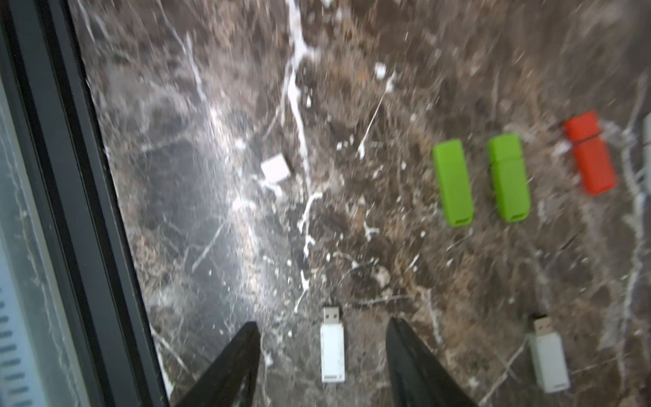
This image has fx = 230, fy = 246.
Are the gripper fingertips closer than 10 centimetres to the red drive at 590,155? no
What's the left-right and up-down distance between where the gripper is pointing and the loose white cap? left: 3.8 centimetres / up: 3.3 centimetres
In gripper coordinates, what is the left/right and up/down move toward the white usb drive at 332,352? right: 0.5 centimetres / down: 8.6 centimetres
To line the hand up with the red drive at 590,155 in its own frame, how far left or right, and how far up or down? right: 19.2 centimetres / up: 4.3 centimetres
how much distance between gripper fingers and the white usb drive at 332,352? approximately 9.8 centimetres
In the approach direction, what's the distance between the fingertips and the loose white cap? approximately 9.9 centimetres
